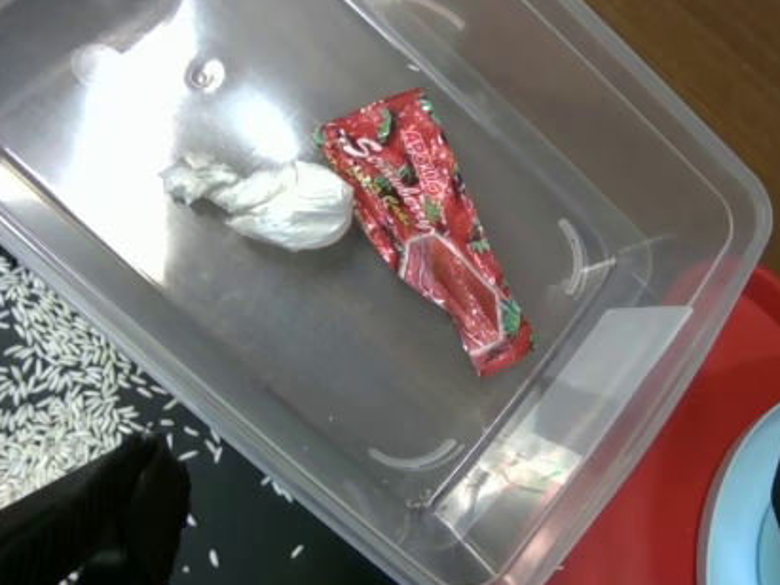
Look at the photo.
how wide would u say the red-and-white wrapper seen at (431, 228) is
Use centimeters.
The red-and-white wrapper seen at (431, 228): about 4.6 centimeters.

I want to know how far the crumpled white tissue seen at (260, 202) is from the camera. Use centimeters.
Around 24.7 centimeters.

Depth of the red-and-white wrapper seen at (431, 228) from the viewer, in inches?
Its depth is about 11.1 inches.

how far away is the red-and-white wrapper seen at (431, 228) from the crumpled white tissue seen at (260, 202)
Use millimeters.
Somewhere around 75 millimeters.

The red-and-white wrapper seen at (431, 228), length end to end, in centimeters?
Approximately 13.5 centimeters.

